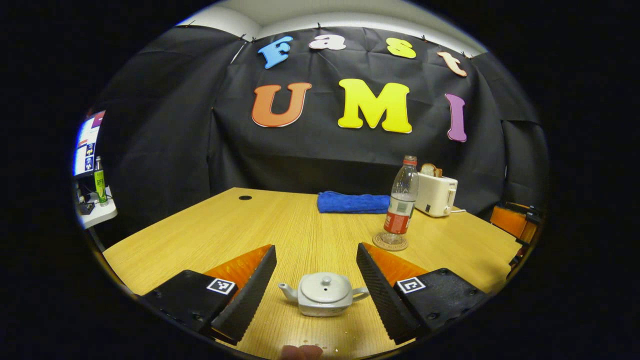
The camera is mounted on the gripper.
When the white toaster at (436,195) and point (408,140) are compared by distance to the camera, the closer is the white toaster at (436,195).
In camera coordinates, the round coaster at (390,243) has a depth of 30.8 centimetres.
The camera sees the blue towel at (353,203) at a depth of 53.6 centimetres.
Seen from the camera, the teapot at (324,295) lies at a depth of 11.4 centimetres.
